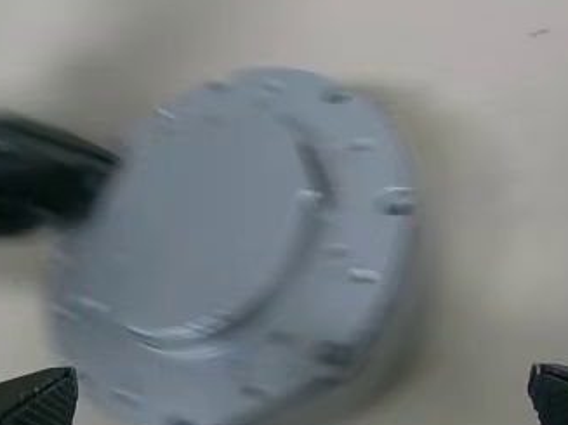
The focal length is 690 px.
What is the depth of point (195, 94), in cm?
17.3
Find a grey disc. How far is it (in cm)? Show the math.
Pixel: (228, 281)
Edge pixels: (57, 341), (408, 166)
Size in the image = √((408 - 57)² + (341 - 166)²) = 392 px
True size ≈ 9.0 cm
Distance from the camera = focal length · true size / size in the image = 690 · 9.0 / 392 = 15.8 cm
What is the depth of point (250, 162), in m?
0.154
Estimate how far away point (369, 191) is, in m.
0.142
